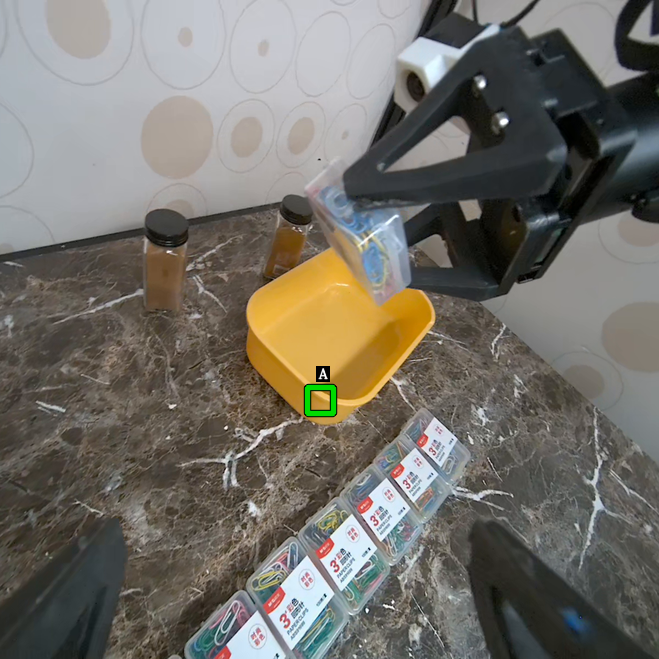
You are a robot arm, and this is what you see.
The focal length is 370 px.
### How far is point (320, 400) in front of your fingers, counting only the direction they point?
About 22.2cm, forward only.

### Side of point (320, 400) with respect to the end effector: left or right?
Right, as far as I can tell.

